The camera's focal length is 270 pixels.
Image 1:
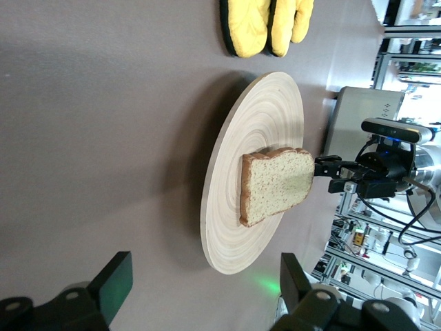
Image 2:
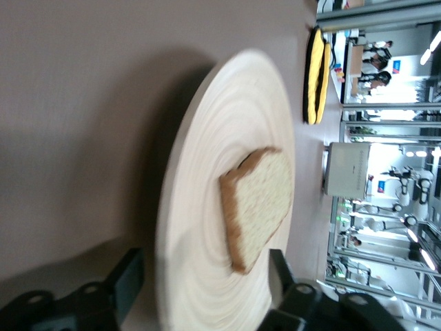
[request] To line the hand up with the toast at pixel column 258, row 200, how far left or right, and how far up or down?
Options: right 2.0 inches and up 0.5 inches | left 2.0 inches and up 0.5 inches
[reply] right 2.0 inches and up 0.5 inches
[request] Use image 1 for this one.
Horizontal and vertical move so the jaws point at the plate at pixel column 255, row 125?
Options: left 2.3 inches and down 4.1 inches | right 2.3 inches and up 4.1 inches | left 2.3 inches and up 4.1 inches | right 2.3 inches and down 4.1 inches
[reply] right 2.3 inches and up 4.1 inches
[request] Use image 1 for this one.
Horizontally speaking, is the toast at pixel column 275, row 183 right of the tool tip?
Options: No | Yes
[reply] Yes
